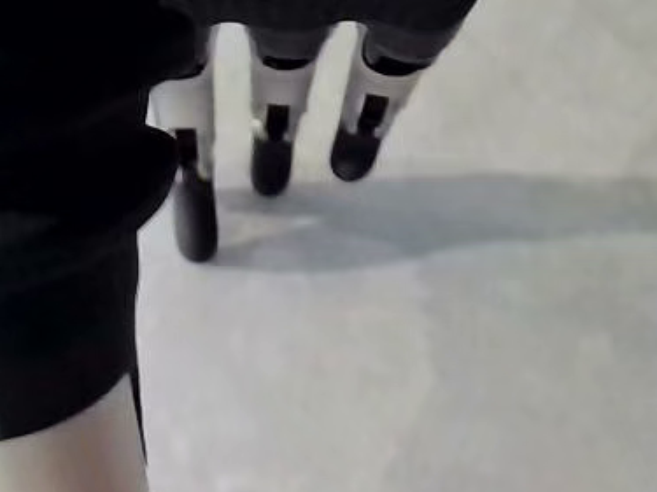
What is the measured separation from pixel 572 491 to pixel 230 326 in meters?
0.143

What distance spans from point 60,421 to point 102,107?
0.042 metres

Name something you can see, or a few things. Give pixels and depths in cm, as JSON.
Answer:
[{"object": "bare grey wall", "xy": [559, 358], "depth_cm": 21.7}]

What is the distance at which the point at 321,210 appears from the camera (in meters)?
0.209

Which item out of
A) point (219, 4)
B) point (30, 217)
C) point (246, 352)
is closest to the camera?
point (30, 217)

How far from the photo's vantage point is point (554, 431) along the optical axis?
0.210m

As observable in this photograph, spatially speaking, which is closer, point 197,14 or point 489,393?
point 197,14

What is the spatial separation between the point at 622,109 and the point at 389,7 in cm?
20.3

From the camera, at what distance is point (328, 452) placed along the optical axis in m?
0.189

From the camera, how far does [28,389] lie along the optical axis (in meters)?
0.061

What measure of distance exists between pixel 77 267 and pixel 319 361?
146 millimetres

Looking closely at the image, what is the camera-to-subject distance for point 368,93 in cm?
14.6

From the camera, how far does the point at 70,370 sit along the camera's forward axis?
6.4cm

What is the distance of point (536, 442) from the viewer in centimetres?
20.7

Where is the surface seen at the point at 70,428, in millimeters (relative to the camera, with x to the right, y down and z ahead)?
(-35, 25, 67)

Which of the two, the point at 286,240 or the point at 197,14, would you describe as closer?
the point at 197,14

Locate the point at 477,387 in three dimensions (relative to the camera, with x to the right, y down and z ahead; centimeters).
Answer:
(5.6, 5.4, 20.7)

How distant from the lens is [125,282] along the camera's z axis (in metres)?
0.068
